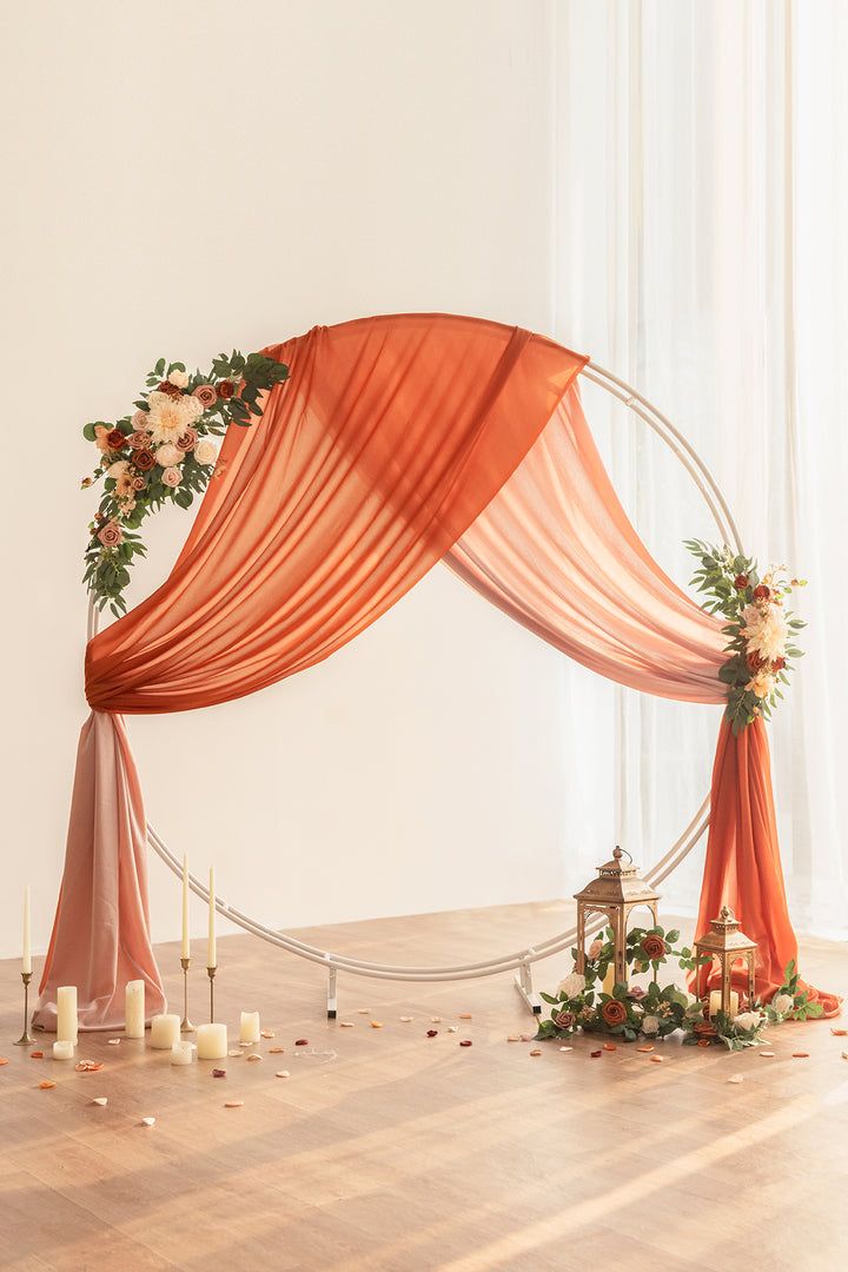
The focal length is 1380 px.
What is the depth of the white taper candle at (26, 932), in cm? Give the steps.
Edge pixels: (26, 890), (26, 974)
Physical span ≈ 23.2 cm
Span in pixels = 974 − 890 = 84 px
Depth = focal length × physical span ÷ span in pixels = 1380 × 23.2 ÷ 84 = 381.1 cm
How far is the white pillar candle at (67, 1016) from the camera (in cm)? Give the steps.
Edge pixels: (67, 986), (67, 1042)
Physical span ≈ 15.8 cm
Span in pixels = 1042 − 986 = 56 px
Depth = focal length × physical span ÷ span in pixels = 1380 × 15.8 ÷ 56 = 389.4 cm
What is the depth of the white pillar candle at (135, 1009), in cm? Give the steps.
Edge pixels: (135, 980), (134, 1039)
Physical span ≈ 17.1 cm
Span in pixels = √((135 − 134)² + (1039 − 980)²) = 59 px
Depth = focal length × physical span ÷ span in pixels = 1380 × 17.1 ÷ 59 = 400.0 cm
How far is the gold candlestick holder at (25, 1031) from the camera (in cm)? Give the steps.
Edge pixels: (25, 969), (25, 1046)
Physical span ≈ 22.0 cm
Span in pixels = 1046 − 969 = 77 px
Depth = focal length × physical span ÷ span in pixels = 1380 × 22.0 ÷ 77 = 394.3 cm
